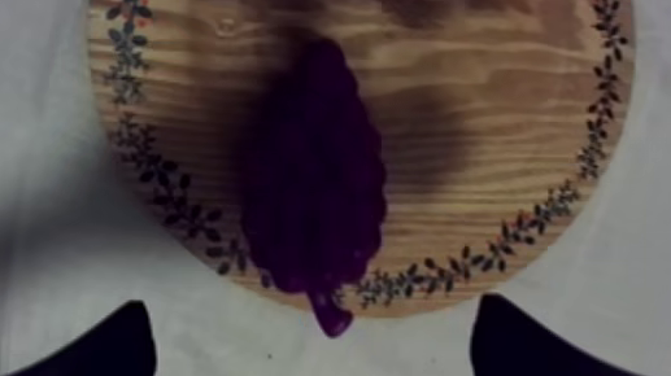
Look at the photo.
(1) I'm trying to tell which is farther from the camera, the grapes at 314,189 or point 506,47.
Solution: point 506,47
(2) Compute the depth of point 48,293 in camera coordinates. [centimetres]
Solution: 23.6 centimetres
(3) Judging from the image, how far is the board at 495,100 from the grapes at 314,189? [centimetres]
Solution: 11.6 centimetres
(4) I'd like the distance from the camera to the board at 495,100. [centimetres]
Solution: 25.5 centimetres
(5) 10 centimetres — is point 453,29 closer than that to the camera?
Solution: no
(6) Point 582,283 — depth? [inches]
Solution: 12.0 inches
